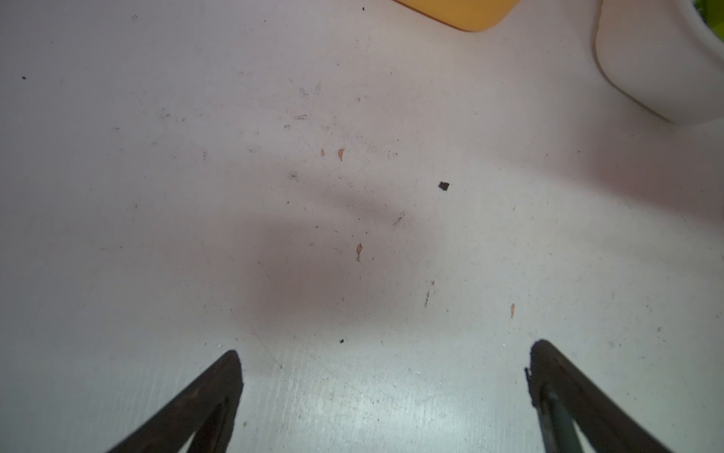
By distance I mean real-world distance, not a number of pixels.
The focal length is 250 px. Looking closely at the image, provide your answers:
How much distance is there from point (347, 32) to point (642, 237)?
29.9 cm

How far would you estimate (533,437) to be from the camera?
6.99 inches

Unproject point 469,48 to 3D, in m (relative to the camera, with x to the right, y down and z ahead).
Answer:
(0.088, -0.135, 0.211)

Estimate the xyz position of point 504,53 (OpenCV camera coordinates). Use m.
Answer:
(0.121, -0.137, 0.218)

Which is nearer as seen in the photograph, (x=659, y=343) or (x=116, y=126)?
(x=116, y=126)

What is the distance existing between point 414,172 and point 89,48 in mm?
213

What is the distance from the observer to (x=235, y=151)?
0.527ft

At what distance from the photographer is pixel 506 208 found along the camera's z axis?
19.8cm

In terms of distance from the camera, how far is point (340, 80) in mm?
183

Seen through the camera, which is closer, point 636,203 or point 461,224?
point 461,224

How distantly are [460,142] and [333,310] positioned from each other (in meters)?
0.149

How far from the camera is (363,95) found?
0.185 metres

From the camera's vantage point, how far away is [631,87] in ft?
0.754

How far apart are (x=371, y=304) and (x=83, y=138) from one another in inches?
7.53

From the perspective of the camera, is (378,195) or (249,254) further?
(378,195)

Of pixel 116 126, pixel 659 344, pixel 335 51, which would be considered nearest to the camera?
pixel 116 126

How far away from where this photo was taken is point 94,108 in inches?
5.82

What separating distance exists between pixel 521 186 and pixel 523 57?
110 mm

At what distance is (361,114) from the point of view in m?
0.182

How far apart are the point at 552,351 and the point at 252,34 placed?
0.228 meters

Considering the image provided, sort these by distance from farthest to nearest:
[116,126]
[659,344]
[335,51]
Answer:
[659,344]
[335,51]
[116,126]

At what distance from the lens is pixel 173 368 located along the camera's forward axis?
138 mm

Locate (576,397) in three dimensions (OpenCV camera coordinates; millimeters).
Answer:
(57, 44, 68)
